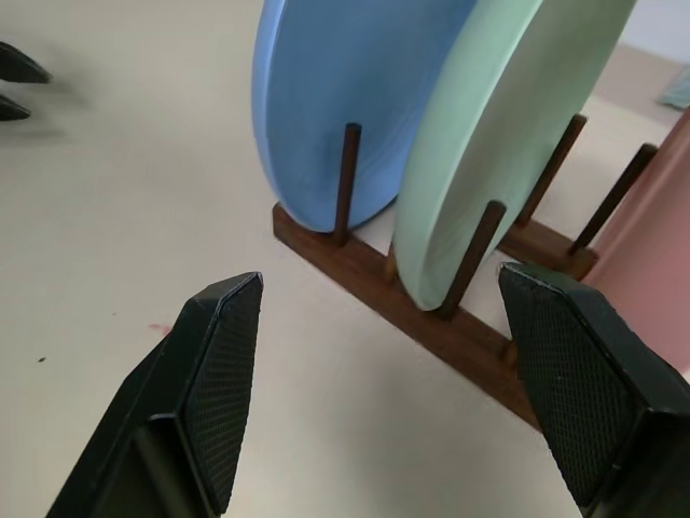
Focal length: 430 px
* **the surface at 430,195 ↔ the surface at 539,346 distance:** 5.8 cm.
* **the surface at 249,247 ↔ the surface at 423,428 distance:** 14.5 cm.
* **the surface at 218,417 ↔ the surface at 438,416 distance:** 15.9 cm.
